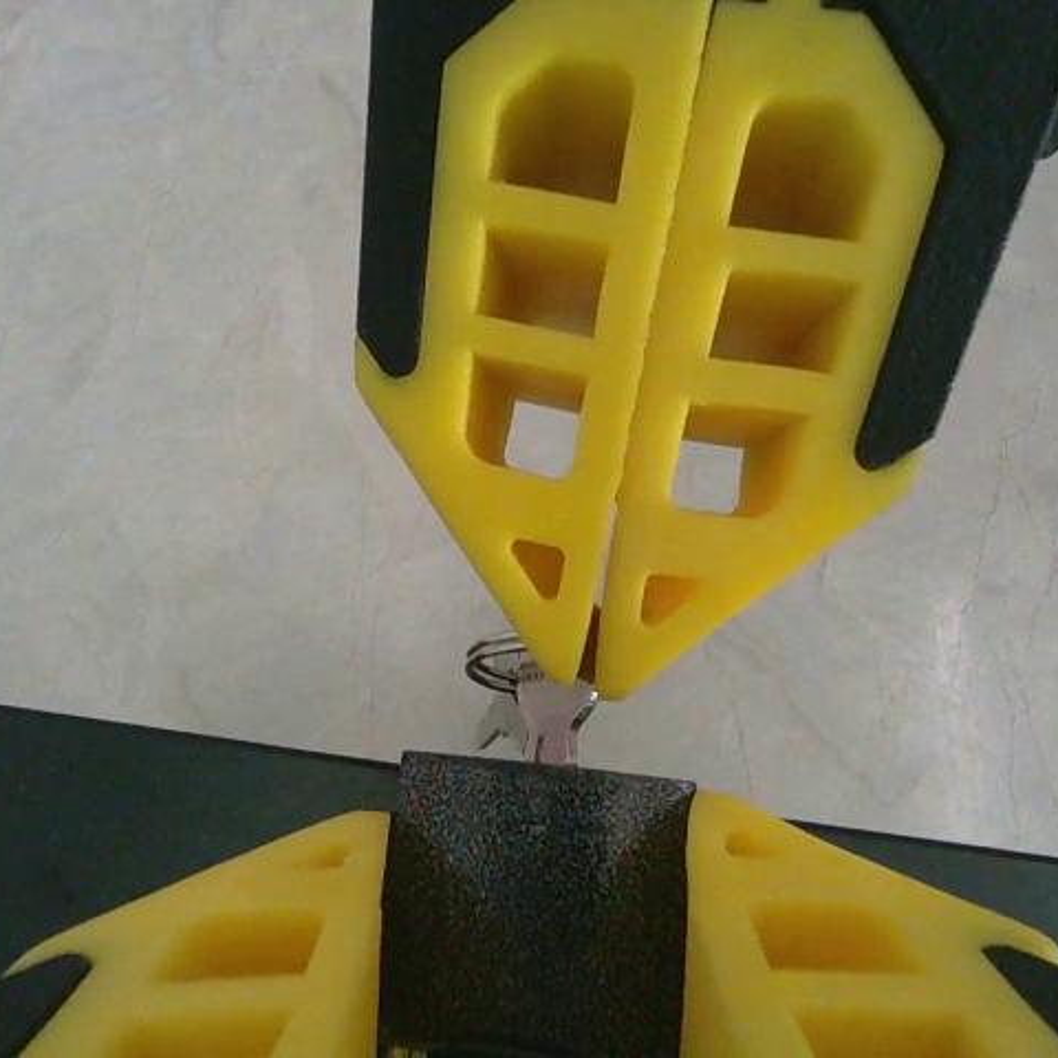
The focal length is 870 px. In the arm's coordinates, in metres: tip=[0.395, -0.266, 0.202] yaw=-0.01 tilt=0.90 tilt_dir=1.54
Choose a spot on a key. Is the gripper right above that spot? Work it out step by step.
Key: at (556, 715)
Where the gripper would land: (532, 859)
Gap right in the image: about 0.003 m
Gap up in the image: about 0.015 m
Image right, in the arm's axes = (cos(yaw), sin(yaw)) = (cos(-0.01), sin(-0.01)) = (1.000, -0.010)
Image up, in the arm's axes = (-sin(yaw), cos(yaw)) = (0.010, 1.000)
Move = gap right * image right + gap up * image up = 0.003 * (1.000, -0.010) + 0.015 * (0.010, 1.000) = (0.003, 0.015) m
Target = tip + move = (0.395, -0.266) + (0.003, 0.015) = (0.398, -0.251) m
Distance to move = sqrt(0.003^2 + 0.015^2) = 0.015 m
Lined up (within 0.02 m)? 0.015 < 0.02, so yes
